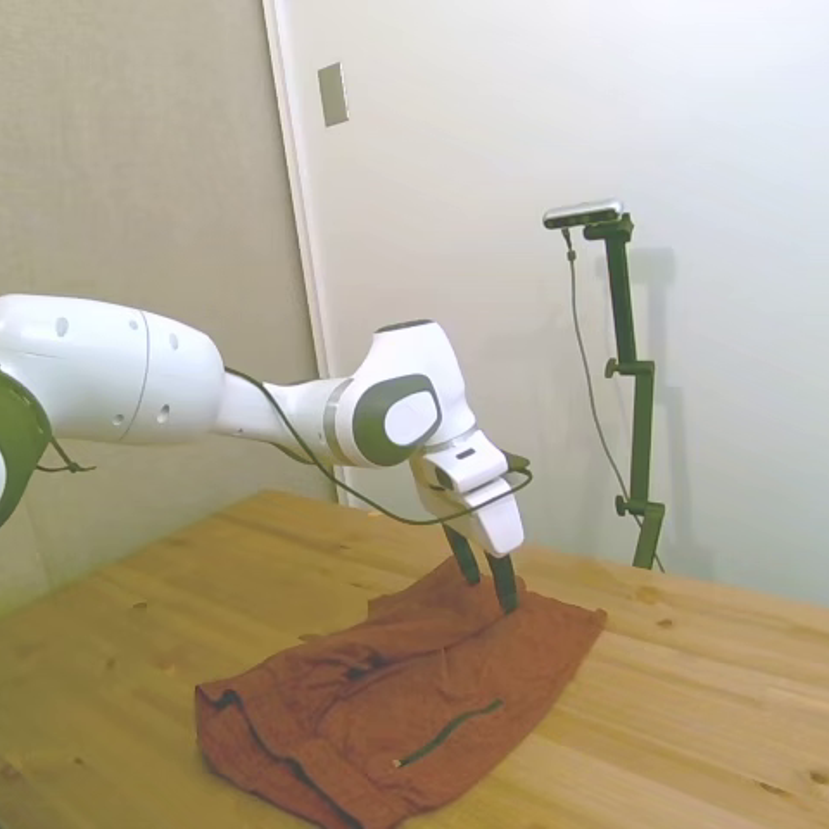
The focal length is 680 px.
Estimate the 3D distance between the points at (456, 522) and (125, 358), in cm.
44.0
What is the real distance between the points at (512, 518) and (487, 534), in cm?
3.0
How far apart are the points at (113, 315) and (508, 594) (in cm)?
52.1
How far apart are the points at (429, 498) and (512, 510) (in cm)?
16.7
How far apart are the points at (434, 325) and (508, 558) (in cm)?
27.0
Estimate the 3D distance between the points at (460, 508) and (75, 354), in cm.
44.4
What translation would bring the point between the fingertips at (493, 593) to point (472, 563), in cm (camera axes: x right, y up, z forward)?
-2.0, 2.9, 3.1
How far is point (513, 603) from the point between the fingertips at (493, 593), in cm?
4.9
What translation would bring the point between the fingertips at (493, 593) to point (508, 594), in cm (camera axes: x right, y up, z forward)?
0.8, 1.2, -5.4
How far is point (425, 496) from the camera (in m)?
0.864
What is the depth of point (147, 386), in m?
0.506
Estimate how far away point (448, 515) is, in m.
0.808
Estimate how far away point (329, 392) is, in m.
0.700
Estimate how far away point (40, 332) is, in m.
0.460
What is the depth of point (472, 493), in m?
0.702
